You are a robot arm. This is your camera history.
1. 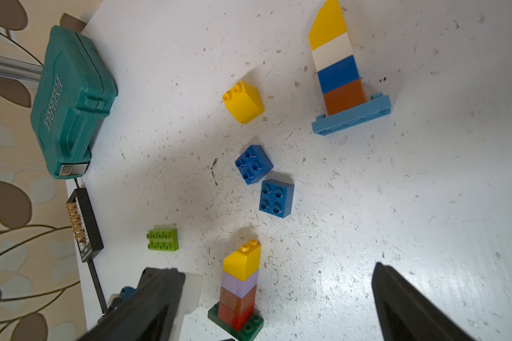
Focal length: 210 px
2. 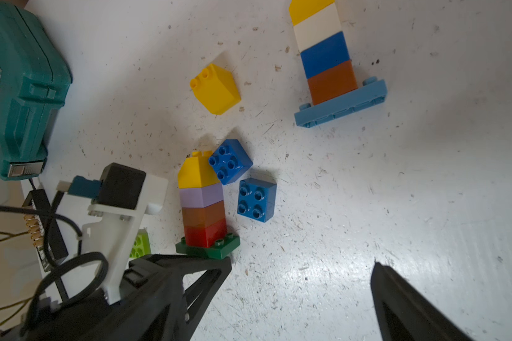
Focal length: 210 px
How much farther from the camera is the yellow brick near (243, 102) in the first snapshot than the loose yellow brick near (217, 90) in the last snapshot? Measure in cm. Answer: 3.4 centimeters.
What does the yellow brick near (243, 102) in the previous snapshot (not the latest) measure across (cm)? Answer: 4.1 centimeters.
